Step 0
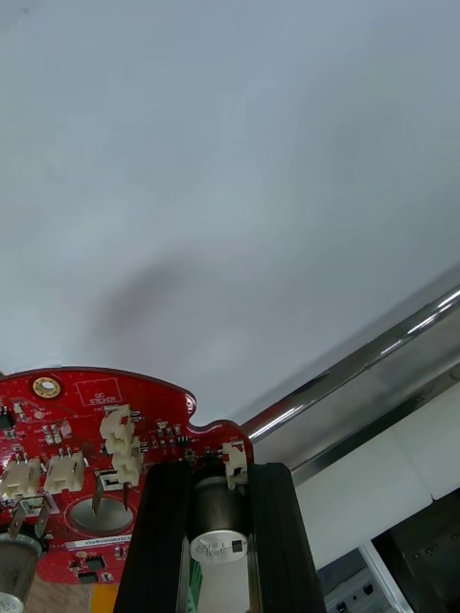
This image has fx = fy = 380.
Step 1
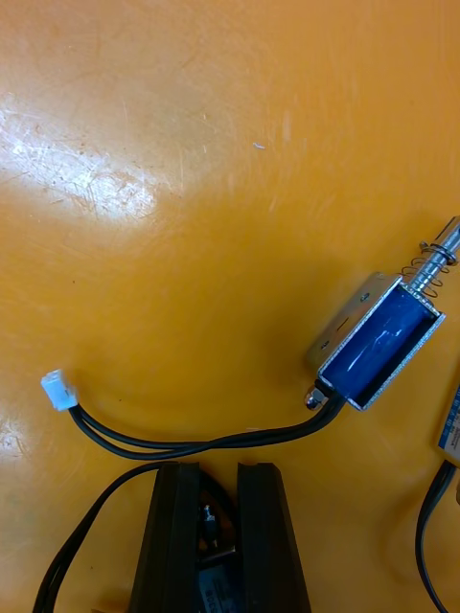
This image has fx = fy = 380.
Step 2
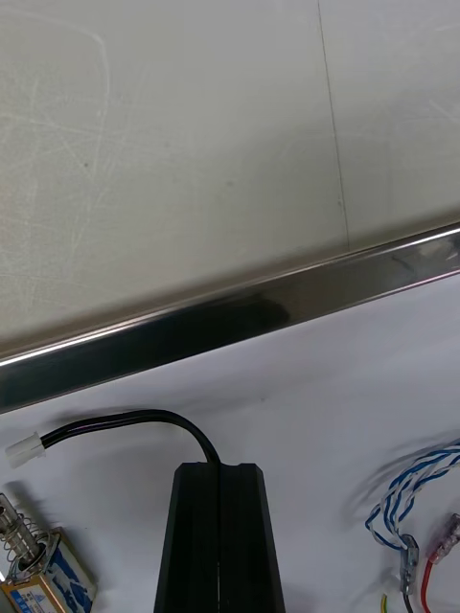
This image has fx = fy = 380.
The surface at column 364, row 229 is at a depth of 11.3 centimeters.
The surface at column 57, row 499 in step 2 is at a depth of 11.8 centimeters.
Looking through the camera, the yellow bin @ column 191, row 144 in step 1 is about 8.9 centimeters away.
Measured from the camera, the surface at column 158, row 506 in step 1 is 8.5 centimeters away.
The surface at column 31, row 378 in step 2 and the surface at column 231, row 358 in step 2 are 5.7 centimeters apart.
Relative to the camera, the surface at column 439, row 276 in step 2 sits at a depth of 11.9 centimeters.
